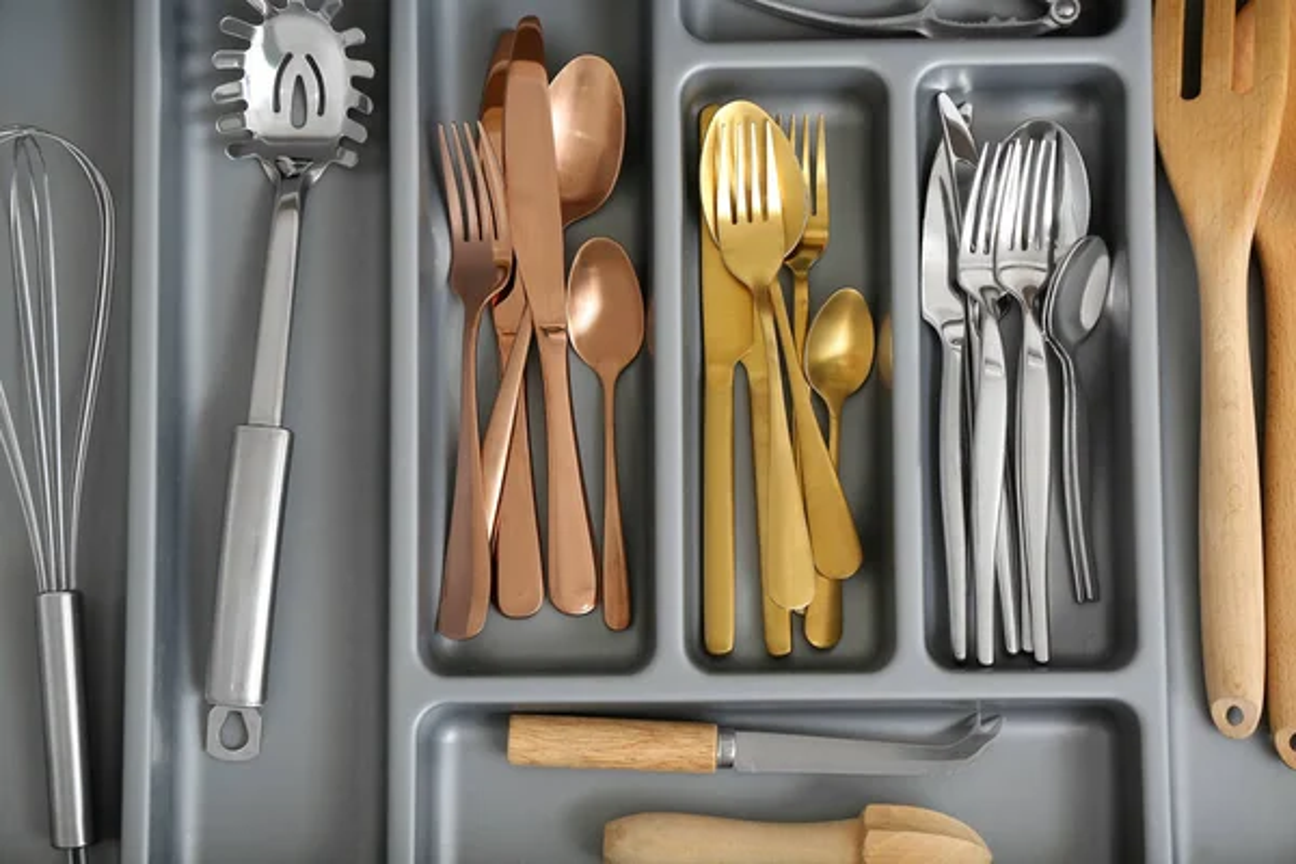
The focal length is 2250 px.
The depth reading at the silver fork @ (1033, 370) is 842 millimeters.
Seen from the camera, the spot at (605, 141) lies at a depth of 864 millimeters.
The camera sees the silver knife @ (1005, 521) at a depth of 838 millimeters.
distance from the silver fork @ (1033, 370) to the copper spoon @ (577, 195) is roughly 186 millimeters
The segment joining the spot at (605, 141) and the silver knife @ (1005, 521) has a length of 210 millimeters.
